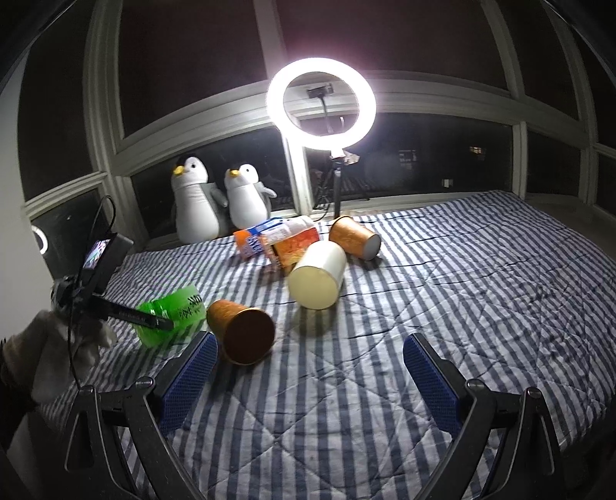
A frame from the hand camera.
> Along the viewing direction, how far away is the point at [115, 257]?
roughly 216 millimetres
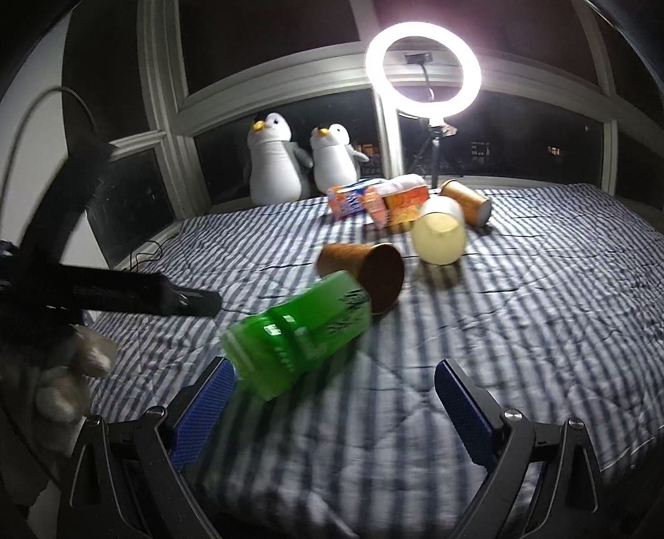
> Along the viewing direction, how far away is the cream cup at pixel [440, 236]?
roughly 306 millimetres
